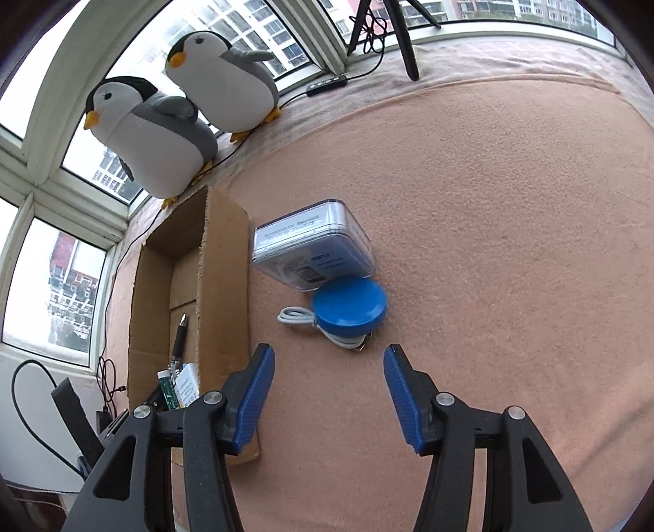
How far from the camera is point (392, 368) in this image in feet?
0.335

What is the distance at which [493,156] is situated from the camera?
16.9 cm

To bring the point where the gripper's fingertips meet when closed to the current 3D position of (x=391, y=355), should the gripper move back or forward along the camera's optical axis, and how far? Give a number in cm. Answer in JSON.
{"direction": "back", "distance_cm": 2.3}

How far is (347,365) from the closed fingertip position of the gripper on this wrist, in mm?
57

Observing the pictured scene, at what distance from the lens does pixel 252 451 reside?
0.175 meters

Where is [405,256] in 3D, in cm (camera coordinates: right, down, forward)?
(5.9, -2.1, 18.4)

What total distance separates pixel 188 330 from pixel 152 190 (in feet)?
1.024

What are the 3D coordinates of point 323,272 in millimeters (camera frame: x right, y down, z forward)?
(-4, -8, 179)

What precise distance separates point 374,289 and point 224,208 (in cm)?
16.6

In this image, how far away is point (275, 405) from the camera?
0.637ft

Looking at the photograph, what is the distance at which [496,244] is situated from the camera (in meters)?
0.154

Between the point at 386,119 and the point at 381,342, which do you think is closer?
the point at 381,342

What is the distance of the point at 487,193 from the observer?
0.543 feet

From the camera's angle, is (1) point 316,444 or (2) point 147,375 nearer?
(1) point 316,444

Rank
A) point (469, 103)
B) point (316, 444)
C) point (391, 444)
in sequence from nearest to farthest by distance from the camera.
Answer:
point (391, 444) < point (316, 444) < point (469, 103)

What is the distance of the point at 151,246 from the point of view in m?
0.290

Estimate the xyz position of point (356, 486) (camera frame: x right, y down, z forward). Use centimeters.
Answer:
(2.1, 15.3, 14.4)

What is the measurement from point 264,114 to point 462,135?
300 millimetres

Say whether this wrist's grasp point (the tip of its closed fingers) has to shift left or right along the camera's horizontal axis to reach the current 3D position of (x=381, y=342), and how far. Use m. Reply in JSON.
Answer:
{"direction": "right", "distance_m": 0.037}

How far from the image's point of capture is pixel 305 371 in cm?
19.2

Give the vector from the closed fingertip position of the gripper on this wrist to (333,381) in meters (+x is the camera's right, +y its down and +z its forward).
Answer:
(0.003, 0.037, 0.050)

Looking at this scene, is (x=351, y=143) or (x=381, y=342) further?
(x=351, y=143)

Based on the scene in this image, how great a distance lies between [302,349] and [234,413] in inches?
5.14

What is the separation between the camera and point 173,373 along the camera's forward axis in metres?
0.240

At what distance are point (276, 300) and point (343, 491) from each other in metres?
0.175

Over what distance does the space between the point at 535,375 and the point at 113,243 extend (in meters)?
0.925

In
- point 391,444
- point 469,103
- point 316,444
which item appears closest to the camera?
point 391,444
